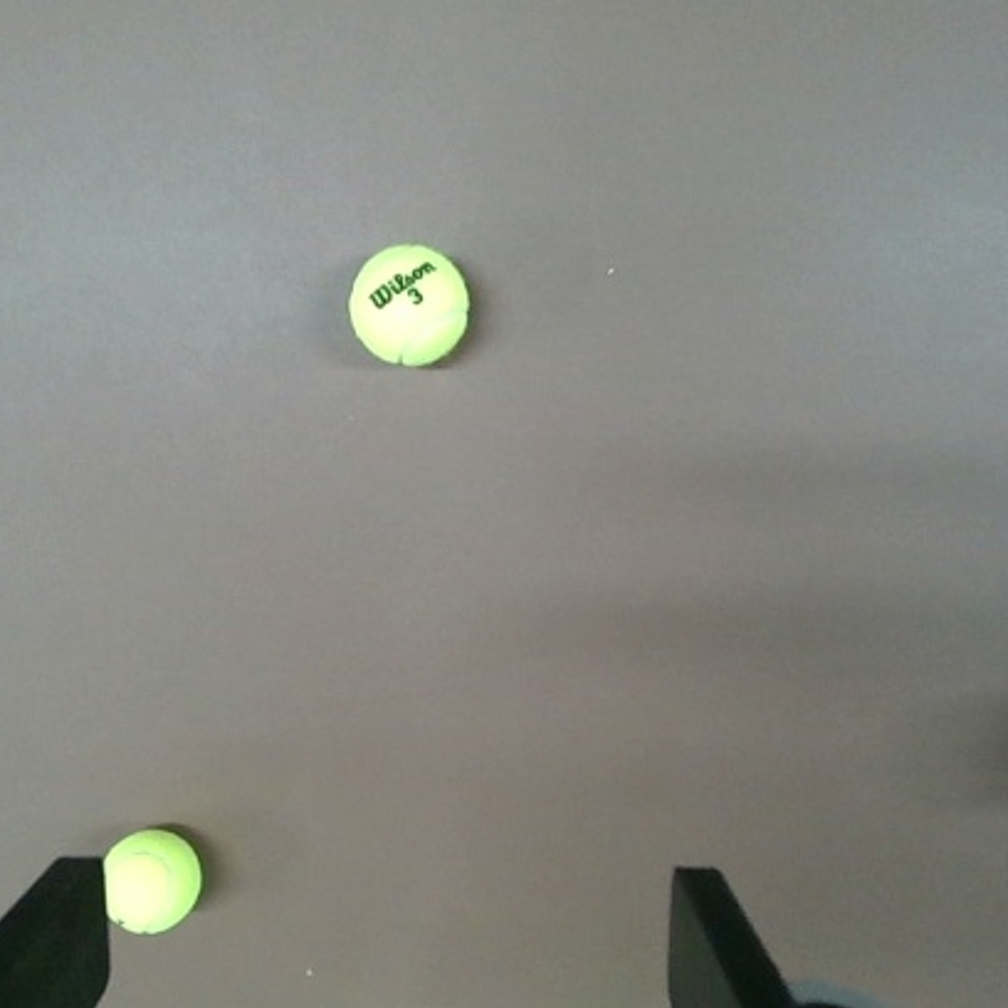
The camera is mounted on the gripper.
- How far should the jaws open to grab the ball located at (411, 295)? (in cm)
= 6.7
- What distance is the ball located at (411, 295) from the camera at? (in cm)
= 53.2
